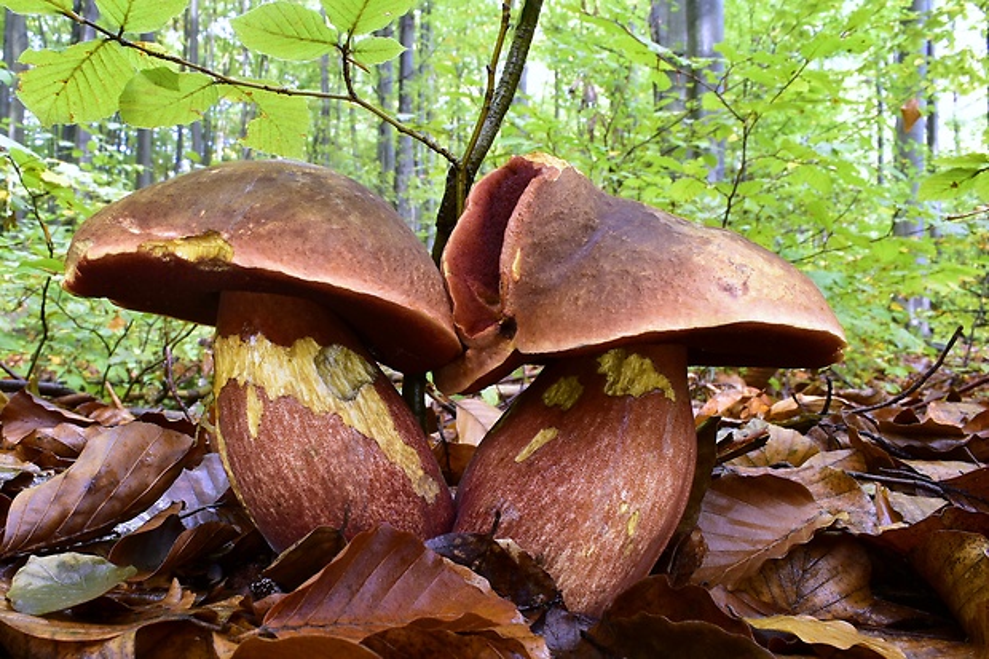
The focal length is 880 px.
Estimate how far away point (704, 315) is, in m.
0.242
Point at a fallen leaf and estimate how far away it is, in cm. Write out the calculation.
Pixel: (394, 594)
Edge pixels: (279, 600), (516, 610)
Apparent span = sqrt((516 - 279)**2 + (610 - 600)**2) = 237 px
True span ~ 5.9 cm
Depth = focal length * true span / apparent span = 880 * 5.9 / 237 = 21.9 cm
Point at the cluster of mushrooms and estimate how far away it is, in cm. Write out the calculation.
Pixel: (460, 327)
Edge pixels: (64, 283), (830, 359)
Apparent span = sqrt((830 - 64)**2 + (359 - 283)**2) = 770 px
True span ~ 24.0 cm
Depth = focal length * true span / apparent span = 880 * 24.0 / 770 = 27.4 cm
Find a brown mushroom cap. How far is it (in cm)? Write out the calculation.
Pixel: (616, 283)
Edge pixels: (444, 254), (839, 324)
Apparent span = sqrt((839 - 444)**2 + (324 - 254)**2) = 401 px
True span ~ 12.1 cm
Depth = focal length * true span / apparent span = 880 * 12.1 / 401 = 26.6 cm
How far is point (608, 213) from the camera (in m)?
0.282
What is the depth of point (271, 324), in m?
0.286
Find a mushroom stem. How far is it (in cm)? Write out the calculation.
Pixel: (589, 469)
Edge pixels: (538, 559), (662, 345)
Apparent span = sqrt((662 - 538)**2 + (559 - 345)**2) = 247 px
True span ~ 7.9 cm
Depth = focal length * true span / apparent span = 880 * 7.9 / 247 = 28.1 cm
